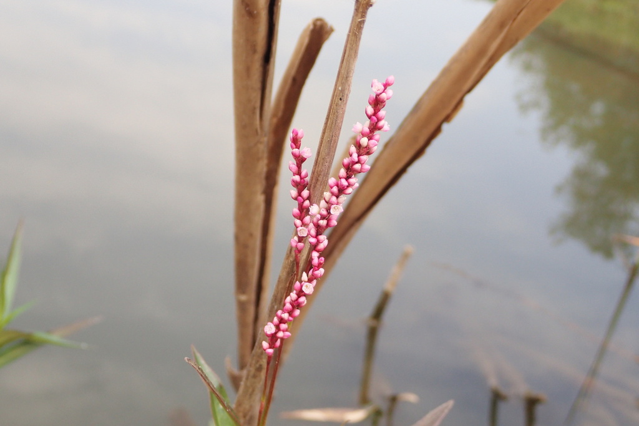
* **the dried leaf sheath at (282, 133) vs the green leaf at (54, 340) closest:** dried leaf sheath
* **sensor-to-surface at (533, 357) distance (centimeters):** 35.3
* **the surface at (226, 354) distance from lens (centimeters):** 29.4
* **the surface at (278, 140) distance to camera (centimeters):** 16.1
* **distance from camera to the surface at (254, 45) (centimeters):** 14.1
